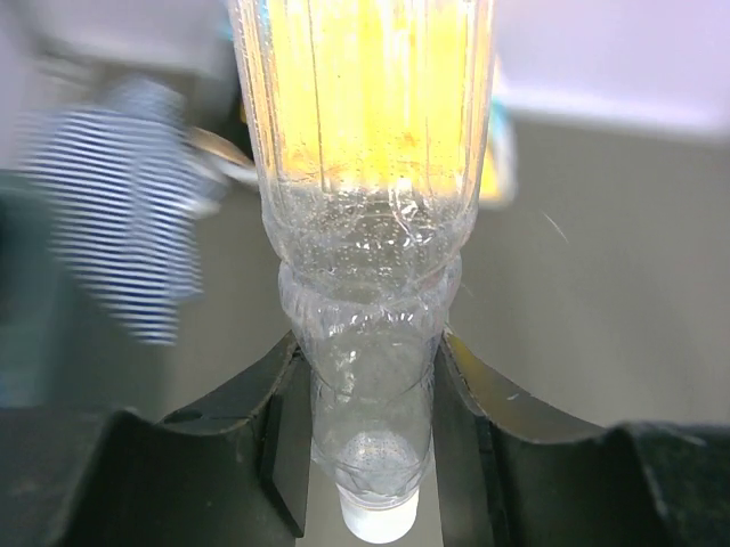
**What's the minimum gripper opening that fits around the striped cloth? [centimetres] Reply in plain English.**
The real-world width of the striped cloth is close to 17.6 cm.

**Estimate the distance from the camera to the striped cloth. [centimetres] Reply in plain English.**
The camera depth at the striped cloth is 56.9 cm.

